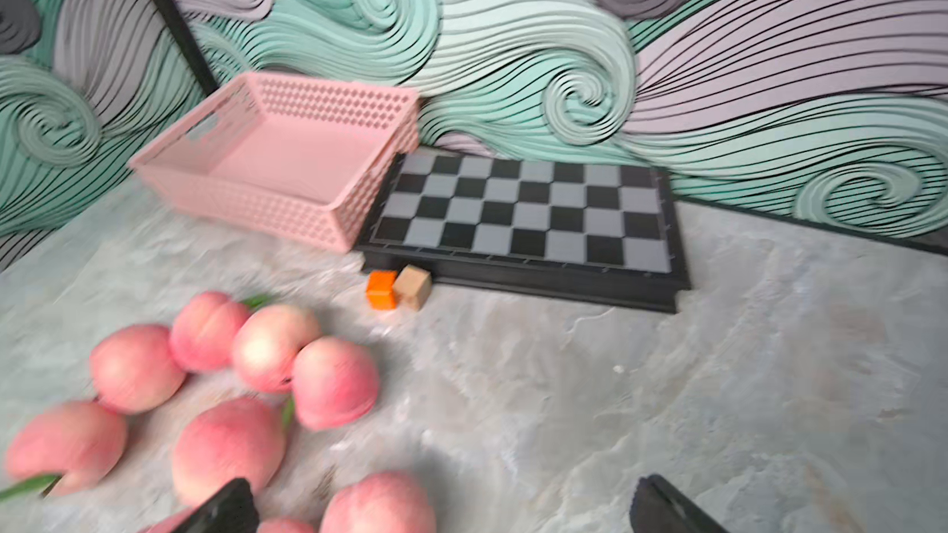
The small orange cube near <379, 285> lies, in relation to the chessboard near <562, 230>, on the left side of it in the image.
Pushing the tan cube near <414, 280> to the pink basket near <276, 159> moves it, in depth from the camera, farther
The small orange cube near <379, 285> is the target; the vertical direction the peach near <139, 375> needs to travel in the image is up.
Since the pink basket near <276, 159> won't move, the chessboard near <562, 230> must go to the left in the image to meet it.
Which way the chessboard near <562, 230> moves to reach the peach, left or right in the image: left.
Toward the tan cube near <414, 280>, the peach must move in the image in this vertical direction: up.
